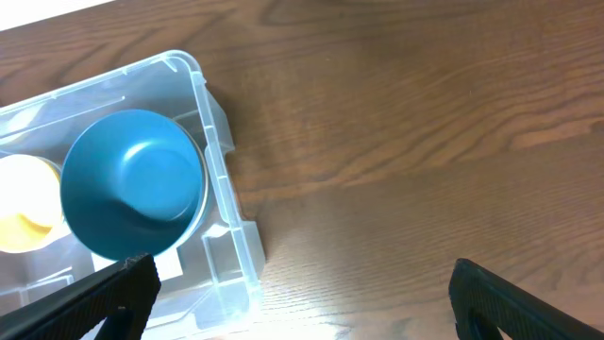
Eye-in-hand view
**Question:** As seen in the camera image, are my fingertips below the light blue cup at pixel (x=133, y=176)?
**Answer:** Yes.

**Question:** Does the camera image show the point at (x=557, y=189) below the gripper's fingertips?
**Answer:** No.

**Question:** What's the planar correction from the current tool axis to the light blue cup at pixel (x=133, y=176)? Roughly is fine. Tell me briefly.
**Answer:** Move 216 millimetres left and 101 millimetres down.

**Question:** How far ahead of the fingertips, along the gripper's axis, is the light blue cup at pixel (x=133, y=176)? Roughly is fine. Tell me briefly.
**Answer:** Around 281 millimetres forward.

